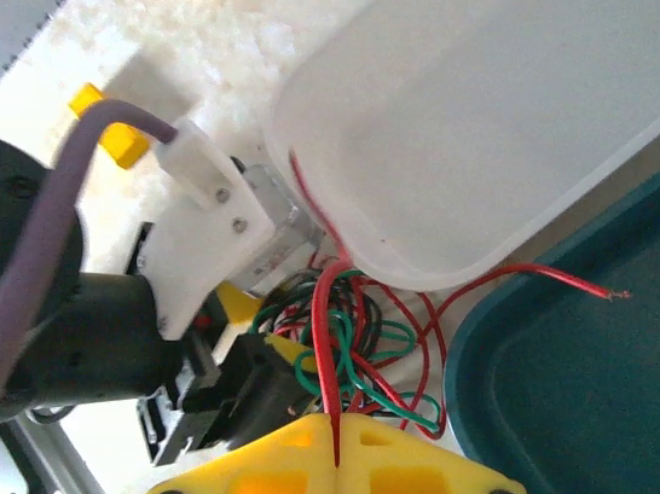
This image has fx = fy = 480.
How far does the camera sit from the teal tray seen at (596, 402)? 0.236 m
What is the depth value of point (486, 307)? 0.206 m
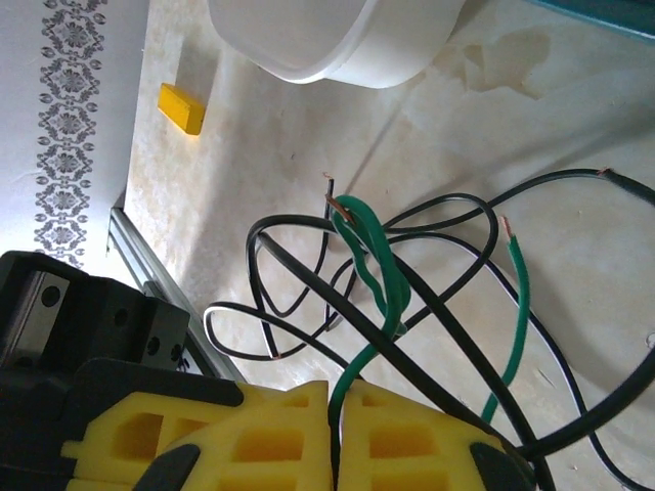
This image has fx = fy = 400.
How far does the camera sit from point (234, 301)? 0.359 m
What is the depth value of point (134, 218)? 0.571 m
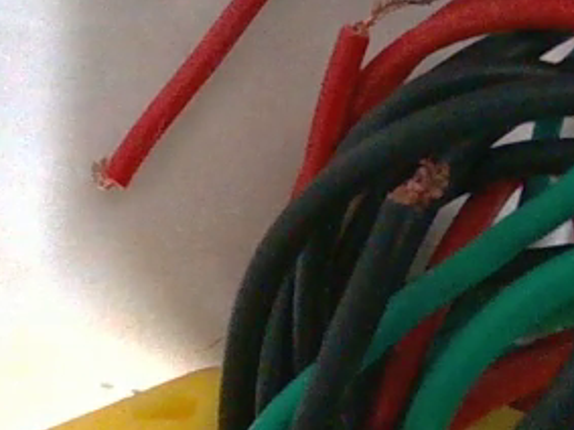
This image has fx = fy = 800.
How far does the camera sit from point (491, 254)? 0.062 m
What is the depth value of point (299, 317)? 0.071 m
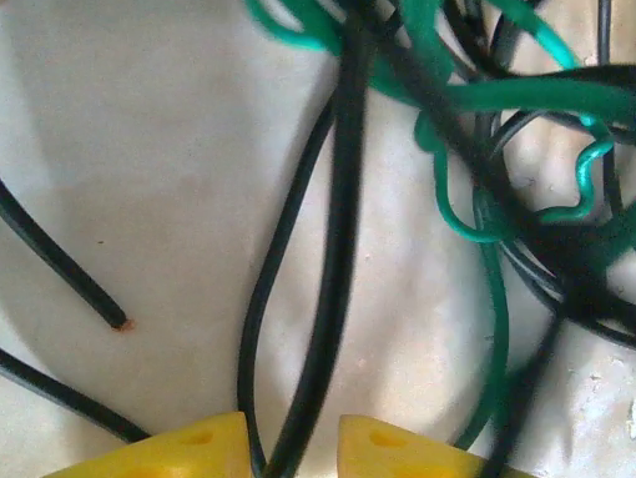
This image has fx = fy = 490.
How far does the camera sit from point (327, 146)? 0.106 m
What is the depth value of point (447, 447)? 0.076 m
